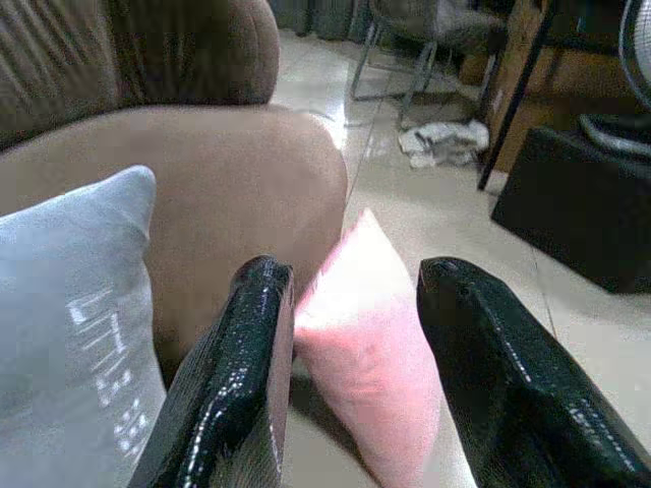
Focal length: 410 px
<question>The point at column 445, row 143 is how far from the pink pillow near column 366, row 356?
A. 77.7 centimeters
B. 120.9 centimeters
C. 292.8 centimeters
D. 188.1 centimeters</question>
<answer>B. 120.9 centimeters</answer>
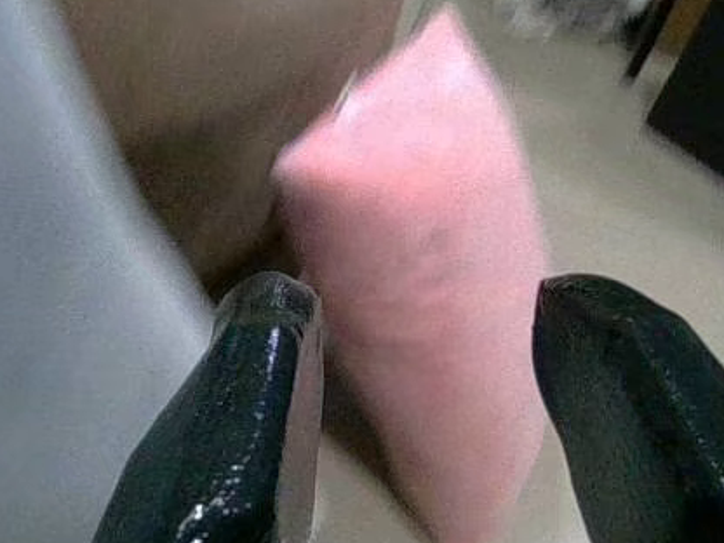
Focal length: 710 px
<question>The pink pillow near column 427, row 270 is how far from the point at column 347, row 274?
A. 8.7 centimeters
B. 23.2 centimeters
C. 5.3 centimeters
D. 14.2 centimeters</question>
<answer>C. 5.3 centimeters</answer>
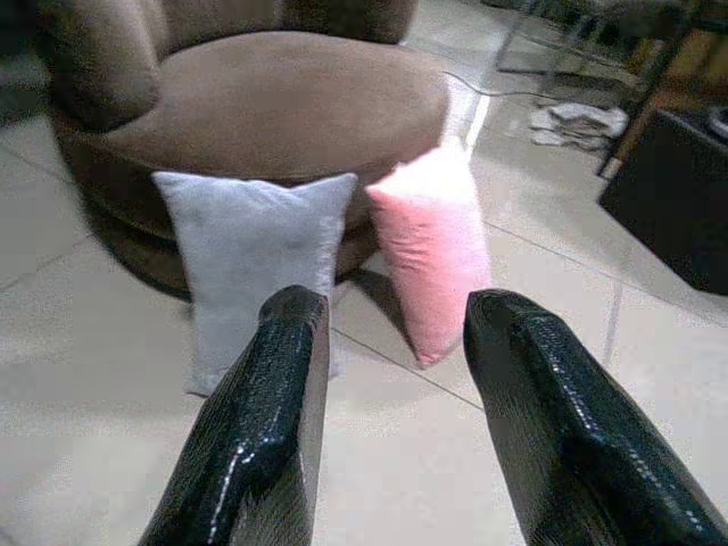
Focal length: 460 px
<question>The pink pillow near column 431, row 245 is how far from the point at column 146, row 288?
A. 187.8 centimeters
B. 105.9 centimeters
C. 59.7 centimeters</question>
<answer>C. 59.7 centimeters</answer>
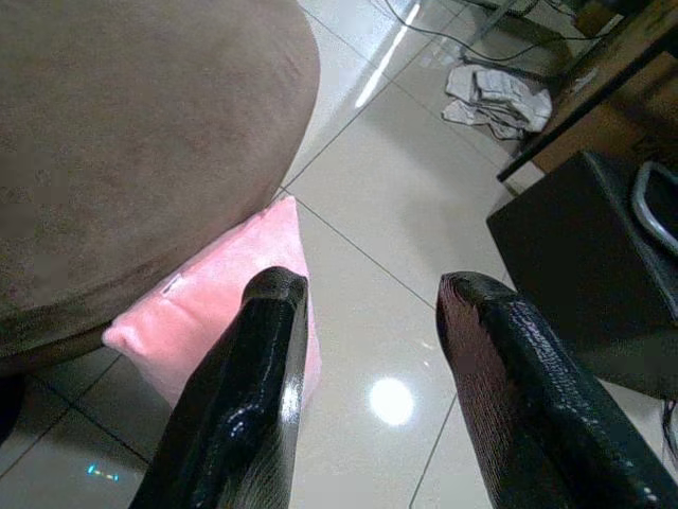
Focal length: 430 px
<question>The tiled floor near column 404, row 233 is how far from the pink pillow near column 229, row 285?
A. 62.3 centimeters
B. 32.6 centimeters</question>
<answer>A. 62.3 centimeters</answer>
